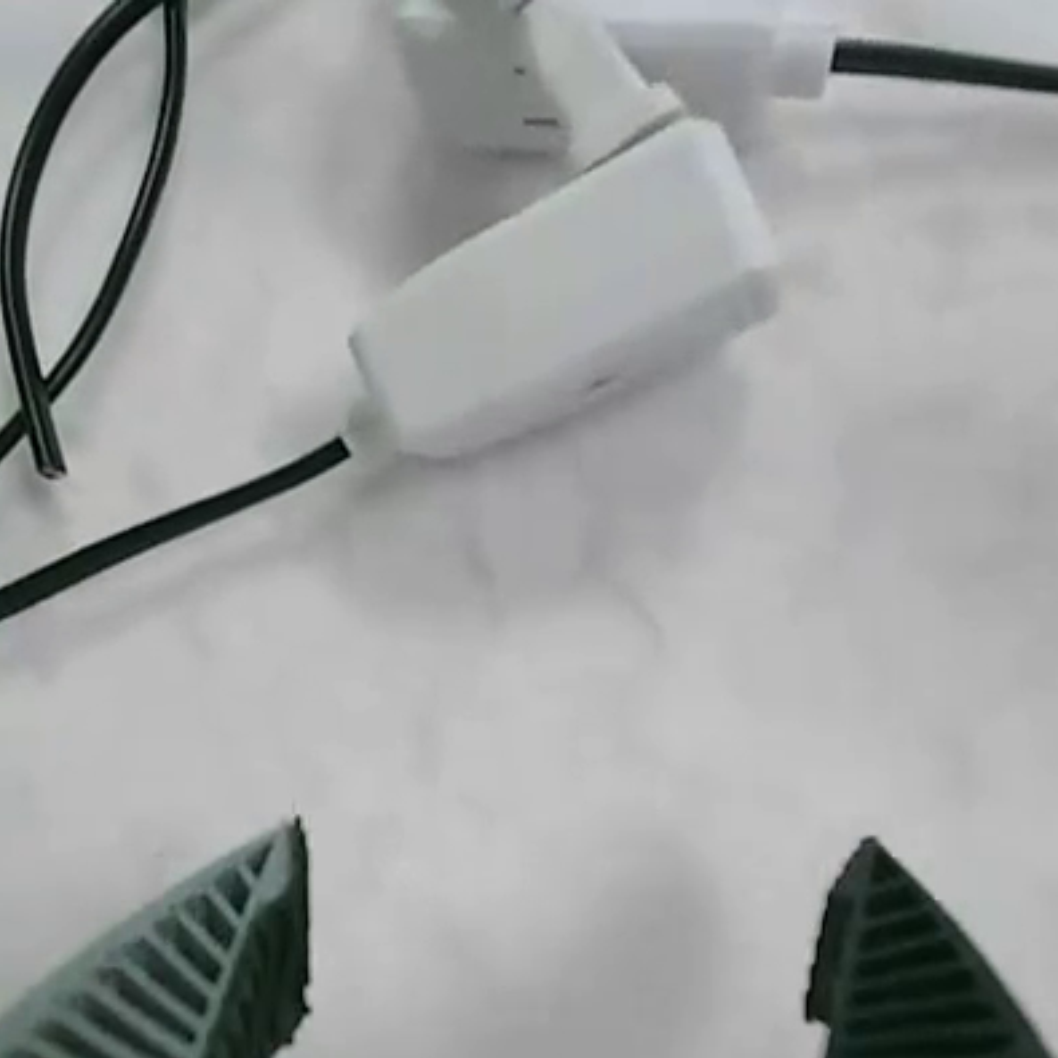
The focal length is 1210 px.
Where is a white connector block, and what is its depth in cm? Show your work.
Pixel: (641, 266)
Edge pixels: (368, 398), (754, 206)
Apparent span = √((754 - 368)² + (398 - 206)²) = 431 px
Actual span ≈ 4.9 cm
Depth = focal length · actual span / apparent span = 1210 · 4.9 / 431 = 13.8 cm
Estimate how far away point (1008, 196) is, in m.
0.16
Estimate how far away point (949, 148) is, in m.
0.16
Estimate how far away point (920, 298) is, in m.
0.16
